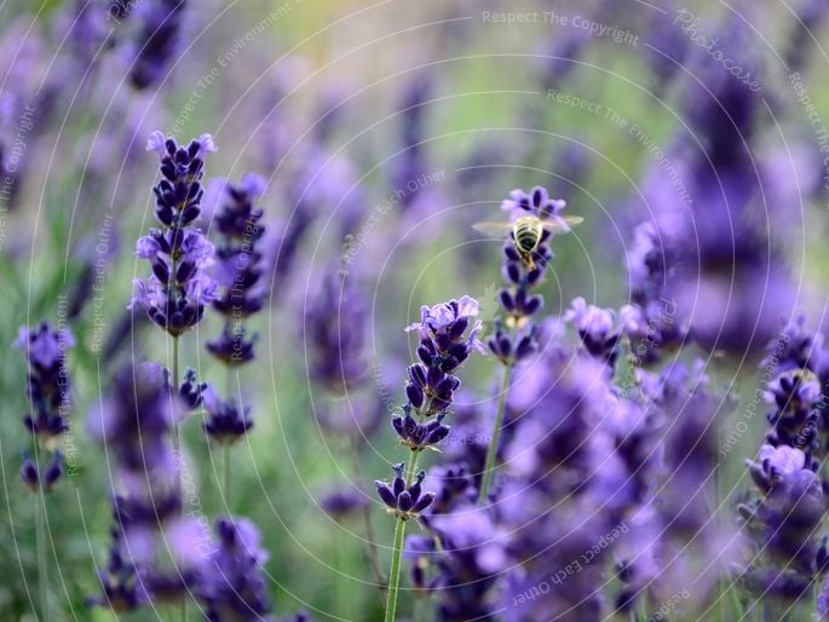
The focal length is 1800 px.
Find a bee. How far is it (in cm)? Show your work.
Location: (528, 232)
Opposite edges: (475, 230), (583, 220)
Apparent size = sqrt((583 - 475)^2 + (230 - 220)^2) = 108 px
Physical size: about 2.0 cm
Depth = focal length * physical size / apparent size = 1800 * 2.0 / 108 = 33.3 cm
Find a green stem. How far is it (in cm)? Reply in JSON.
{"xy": [179, 461], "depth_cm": 35.6}
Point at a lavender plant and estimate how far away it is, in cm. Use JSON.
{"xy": [425, 419], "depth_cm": 30.6}
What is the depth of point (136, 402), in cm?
35.3
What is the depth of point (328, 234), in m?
0.397
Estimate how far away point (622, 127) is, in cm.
41.8
